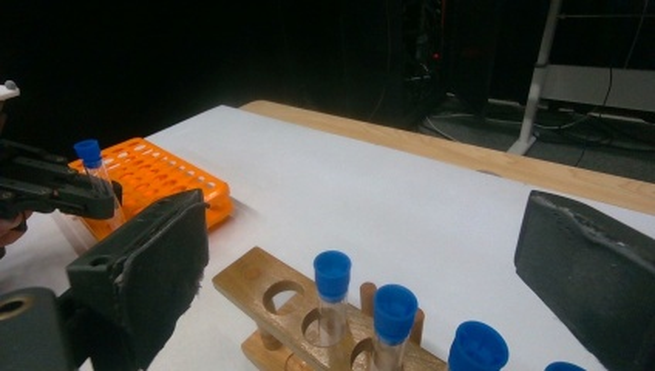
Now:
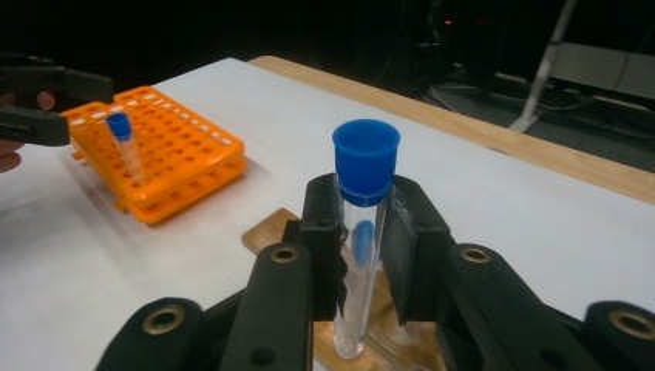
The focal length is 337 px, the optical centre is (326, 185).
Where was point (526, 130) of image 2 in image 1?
[525, 152]
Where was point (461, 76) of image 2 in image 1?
[454, 105]
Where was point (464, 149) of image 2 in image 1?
[452, 173]
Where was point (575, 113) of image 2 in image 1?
[572, 131]
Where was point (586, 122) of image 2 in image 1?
[585, 139]
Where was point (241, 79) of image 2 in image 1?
[232, 124]
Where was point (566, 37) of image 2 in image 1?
[550, 60]
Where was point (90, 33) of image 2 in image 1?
[93, 94]
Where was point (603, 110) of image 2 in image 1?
[600, 126]
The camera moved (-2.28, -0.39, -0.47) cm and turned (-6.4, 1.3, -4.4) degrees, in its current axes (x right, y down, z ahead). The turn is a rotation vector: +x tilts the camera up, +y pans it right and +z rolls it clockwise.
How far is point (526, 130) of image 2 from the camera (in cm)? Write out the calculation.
Same point in image 1: (525, 152)
Lens distortion: small
Without the rotation = (525, 152) rotated by (6.4, -1.3, 4.4) degrees = (521, 129)
Parallax in x = 521 − 526 = -5 px, too small to triangulate
Depth ≈ 159.6 cm
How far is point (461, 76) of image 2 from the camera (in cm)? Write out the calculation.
Same point in image 1: (454, 105)
Lens distortion: small
Without the rotation = (454, 105) rotated by (6.4, -1.3, 4.4) degrees = (457, 75)
Parallax in x = 457 − 461 = -4 px, too small to triangulate
Depth ≈ 209.0 cm
